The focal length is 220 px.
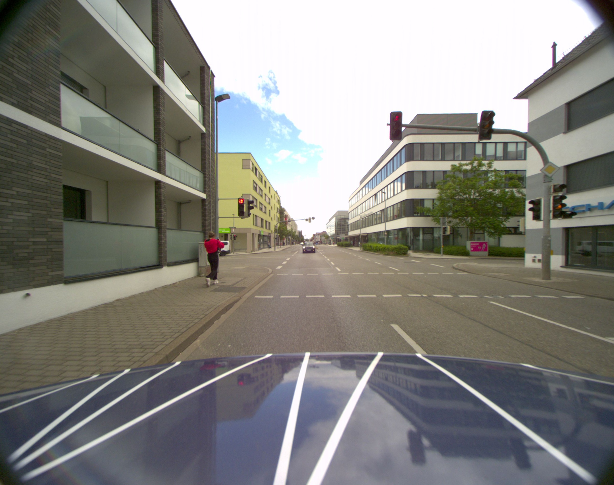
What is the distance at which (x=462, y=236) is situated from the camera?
3102 centimetres

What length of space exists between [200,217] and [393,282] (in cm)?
917

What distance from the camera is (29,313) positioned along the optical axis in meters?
3.59

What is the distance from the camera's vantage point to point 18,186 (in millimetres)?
3438

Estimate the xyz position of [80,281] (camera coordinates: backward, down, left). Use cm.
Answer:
(-445, 76, 470)

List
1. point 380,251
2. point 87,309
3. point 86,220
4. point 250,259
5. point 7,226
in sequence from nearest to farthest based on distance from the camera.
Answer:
point 7,226 < point 87,309 < point 86,220 < point 250,259 < point 380,251

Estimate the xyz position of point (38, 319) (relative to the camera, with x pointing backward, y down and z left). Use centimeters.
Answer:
(-372, 129, 465)

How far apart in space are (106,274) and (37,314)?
139 cm

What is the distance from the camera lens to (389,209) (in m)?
35.0

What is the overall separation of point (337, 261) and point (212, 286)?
41.0 ft

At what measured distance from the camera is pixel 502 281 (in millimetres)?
9386

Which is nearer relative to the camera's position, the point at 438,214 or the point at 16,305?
the point at 16,305

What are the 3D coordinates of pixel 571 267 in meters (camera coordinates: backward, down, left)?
(-11.02, 1.14, -13.44)

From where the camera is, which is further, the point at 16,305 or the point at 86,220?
the point at 86,220

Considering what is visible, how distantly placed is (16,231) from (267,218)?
150ft

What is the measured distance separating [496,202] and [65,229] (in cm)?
3007

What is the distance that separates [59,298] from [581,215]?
664 inches

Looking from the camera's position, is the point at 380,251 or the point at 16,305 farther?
the point at 380,251

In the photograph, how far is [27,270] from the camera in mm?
3555

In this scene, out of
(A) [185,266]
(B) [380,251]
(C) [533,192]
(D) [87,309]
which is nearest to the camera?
(D) [87,309]

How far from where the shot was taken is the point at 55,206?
3944mm

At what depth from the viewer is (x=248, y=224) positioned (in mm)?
35031

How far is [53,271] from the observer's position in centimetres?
390
